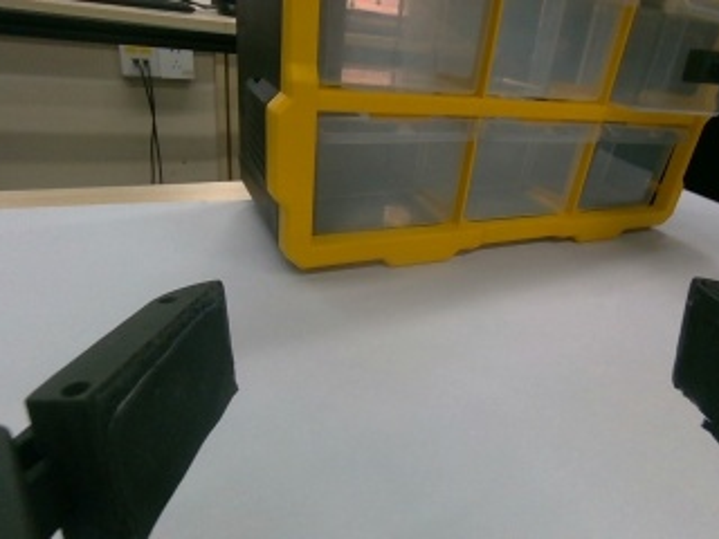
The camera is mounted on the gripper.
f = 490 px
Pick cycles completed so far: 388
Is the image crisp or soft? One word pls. Soft
Can you estimate how far the spot at pixel (7, 133) is from the spot at pixel (84, 344), in meters? 1.511
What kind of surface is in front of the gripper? A plain white tabletop
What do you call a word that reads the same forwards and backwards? A palindrome
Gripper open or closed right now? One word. Open
The organiser @ (466, 135) is less than 0.2m from camera, true? No.
Work out how far the spot at pixel (365, 21) is from the camera's viewpoint. Measure in meters. 0.278
Need to know if the spot at pixel (7, 133) is further from the camera than the spot at pixel (389, 337). Yes.
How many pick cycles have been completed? 388 pick cycles have been completed so far.
